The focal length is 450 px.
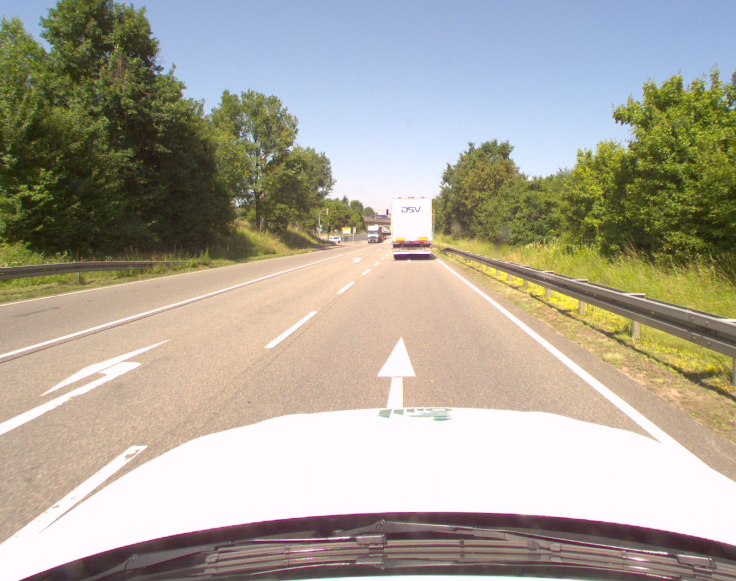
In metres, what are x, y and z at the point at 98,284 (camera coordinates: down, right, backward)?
(-0.27, -8.42, -15.27)

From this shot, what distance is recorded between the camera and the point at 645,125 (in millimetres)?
11764

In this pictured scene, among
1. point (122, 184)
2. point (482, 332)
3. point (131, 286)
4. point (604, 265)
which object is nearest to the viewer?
point (482, 332)

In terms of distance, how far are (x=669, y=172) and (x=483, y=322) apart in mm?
7386

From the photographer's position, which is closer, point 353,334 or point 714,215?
point 353,334

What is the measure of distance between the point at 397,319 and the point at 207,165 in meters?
25.7

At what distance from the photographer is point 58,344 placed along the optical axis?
7.25 metres

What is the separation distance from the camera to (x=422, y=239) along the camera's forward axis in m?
27.8

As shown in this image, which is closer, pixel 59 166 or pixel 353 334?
pixel 353 334

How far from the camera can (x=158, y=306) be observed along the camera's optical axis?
35.0 ft

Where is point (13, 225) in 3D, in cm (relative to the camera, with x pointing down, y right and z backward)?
(-242, -1267, -1749)

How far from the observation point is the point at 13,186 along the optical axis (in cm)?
1710

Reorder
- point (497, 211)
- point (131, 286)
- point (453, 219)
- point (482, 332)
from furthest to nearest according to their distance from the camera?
point (453, 219), point (497, 211), point (131, 286), point (482, 332)

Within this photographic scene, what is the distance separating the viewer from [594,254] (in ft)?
48.2

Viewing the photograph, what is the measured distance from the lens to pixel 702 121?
10.1 meters

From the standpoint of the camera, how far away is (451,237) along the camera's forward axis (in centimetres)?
6086

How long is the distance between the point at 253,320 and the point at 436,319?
3346mm

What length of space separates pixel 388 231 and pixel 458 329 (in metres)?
21.1

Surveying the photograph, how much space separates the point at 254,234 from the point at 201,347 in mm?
41417

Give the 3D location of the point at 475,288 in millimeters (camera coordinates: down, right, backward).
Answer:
(-83, 3137, -12889)

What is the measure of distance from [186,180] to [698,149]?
25.1m

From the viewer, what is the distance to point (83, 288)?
47.5 ft

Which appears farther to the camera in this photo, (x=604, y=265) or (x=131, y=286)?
(x=131, y=286)
